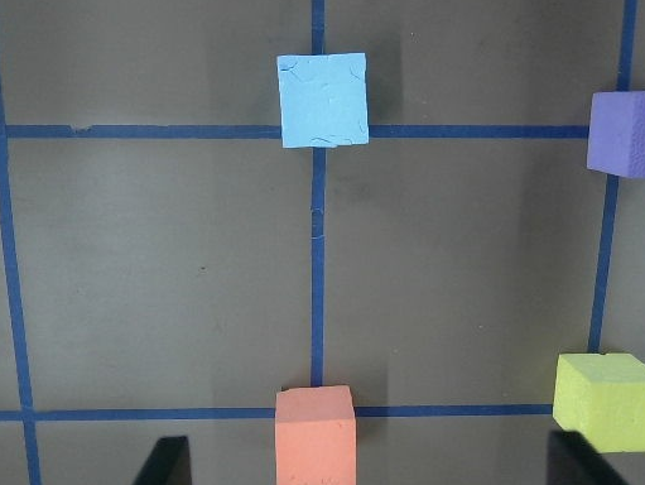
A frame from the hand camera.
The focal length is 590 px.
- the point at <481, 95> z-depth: 455 millimeters
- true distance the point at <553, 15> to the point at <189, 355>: 394 millimeters
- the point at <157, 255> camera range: 473 millimeters
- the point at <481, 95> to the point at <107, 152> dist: 293 millimeters
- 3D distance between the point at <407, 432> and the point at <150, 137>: 328 millimeters
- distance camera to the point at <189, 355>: 493 millimeters
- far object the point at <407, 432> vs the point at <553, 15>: the point at <407, 432>
